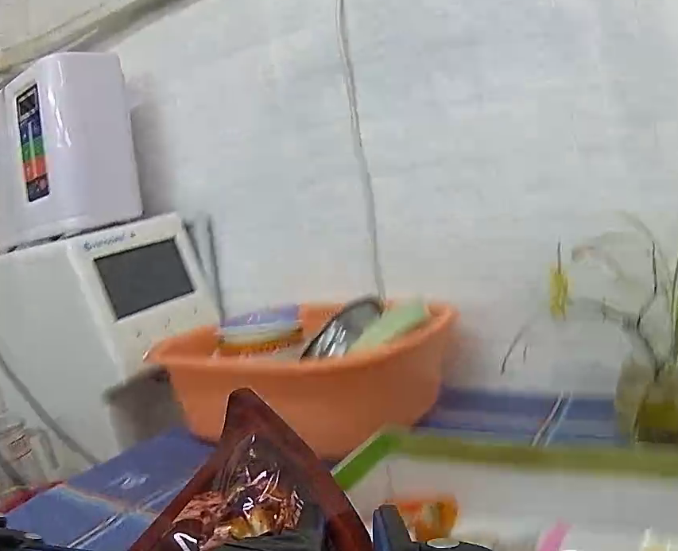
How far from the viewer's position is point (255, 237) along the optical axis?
2.928 ft

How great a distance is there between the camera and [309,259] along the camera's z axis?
0.846 m

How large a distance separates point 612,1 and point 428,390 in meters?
0.492

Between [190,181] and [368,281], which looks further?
[190,181]

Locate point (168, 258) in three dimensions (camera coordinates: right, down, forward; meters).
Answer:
(-0.260, -0.031, 0.889)

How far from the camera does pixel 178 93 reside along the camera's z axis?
926mm

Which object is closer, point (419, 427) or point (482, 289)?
point (419, 427)

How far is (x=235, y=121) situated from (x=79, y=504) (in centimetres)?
58.4

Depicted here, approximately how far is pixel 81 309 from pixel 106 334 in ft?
0.184

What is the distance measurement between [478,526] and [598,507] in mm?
96

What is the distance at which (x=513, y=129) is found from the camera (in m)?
0.657

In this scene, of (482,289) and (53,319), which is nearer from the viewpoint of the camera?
(482,289)

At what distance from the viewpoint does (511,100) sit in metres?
0.650

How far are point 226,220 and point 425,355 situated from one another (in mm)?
437

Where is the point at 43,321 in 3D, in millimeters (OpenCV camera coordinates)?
(-459, 58, 839)

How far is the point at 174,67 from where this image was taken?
92.0 centimetres

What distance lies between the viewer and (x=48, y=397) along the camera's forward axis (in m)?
0.885

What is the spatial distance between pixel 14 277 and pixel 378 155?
0.606m

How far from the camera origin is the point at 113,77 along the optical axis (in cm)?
85.7

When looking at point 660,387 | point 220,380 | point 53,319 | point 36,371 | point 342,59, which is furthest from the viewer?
point 36,371

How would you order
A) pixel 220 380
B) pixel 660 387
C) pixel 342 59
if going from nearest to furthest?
pixel 660 387 → pixel 220 380 → pixel 342 59

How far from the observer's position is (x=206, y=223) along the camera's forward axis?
3.062ft

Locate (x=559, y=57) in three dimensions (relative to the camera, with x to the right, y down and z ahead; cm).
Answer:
(24.4, -25.4, 60.9)
